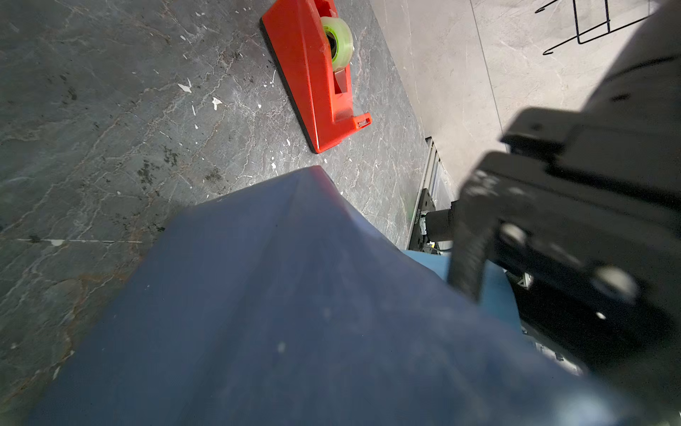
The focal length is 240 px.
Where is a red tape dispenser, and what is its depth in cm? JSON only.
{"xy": [317, 74], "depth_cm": 25.6}
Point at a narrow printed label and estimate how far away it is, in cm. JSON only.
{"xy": [424, 226], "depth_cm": 51.6}
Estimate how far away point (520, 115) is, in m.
0.088
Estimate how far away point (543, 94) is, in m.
0.581
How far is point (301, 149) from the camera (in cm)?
28.4
